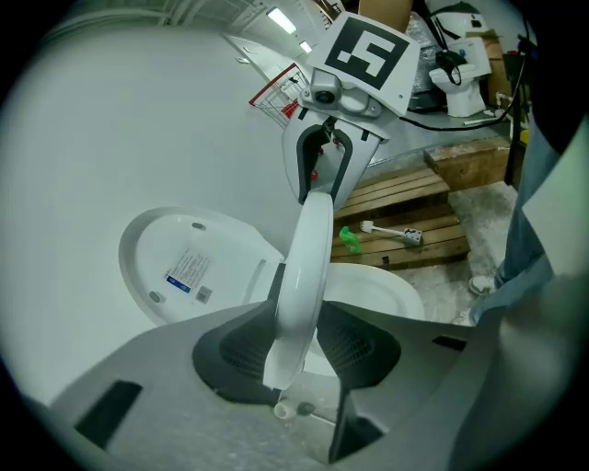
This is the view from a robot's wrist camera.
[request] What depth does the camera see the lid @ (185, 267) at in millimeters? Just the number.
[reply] 371
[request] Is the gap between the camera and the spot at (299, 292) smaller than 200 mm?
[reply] yes
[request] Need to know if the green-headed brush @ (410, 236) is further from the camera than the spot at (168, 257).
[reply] yes
